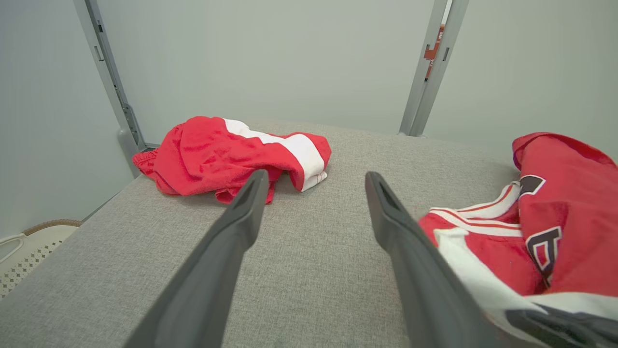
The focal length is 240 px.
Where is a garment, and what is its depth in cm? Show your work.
Pixel: (206, 158)
Edges: (154, 149), (326, 176)
Size in pixels = √((326 - 154)² + (176 - 149)²) = 174 px
Physical size ≈ 23.0 cm
Depth = focal length × physical size / size in pixels = 240 × 23.0 / 174 = 31.7 cm
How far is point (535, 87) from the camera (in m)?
0.629
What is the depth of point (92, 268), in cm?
20.5
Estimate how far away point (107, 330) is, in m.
0.166
